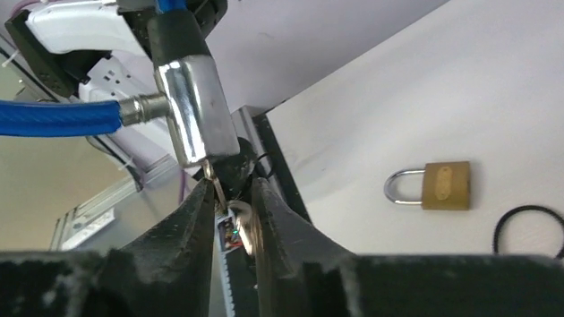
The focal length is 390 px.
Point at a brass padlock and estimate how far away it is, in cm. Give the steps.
Position in the image: (445, 195)
Opposite edges: (384, 185), (469, 185)
Apparent size = 469 − 384 = 85 px
Real size ≈ 10.3 cm
Depth = focal length × real size ÷ apparent size = 390 × 10.3 ÷ 85 = 47.3 cm
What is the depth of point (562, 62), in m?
0.51
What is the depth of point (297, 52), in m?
0.83
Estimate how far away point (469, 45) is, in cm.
61.9
